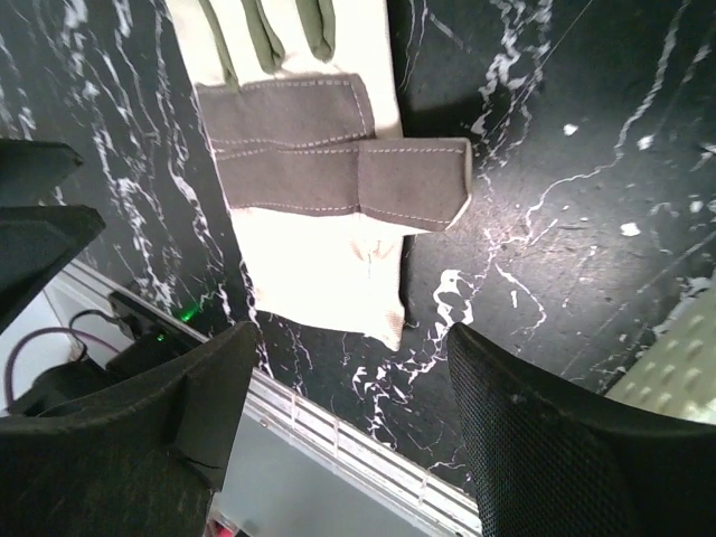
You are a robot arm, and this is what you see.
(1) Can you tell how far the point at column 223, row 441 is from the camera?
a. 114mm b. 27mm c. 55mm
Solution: a
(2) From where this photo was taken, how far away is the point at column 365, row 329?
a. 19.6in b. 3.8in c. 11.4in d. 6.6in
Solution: c
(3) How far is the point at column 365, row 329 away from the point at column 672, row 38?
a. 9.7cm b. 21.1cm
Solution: b
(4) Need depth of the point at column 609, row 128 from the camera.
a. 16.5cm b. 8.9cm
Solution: a
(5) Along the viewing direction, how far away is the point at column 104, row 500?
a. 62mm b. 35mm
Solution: a
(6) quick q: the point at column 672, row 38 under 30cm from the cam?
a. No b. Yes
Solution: b
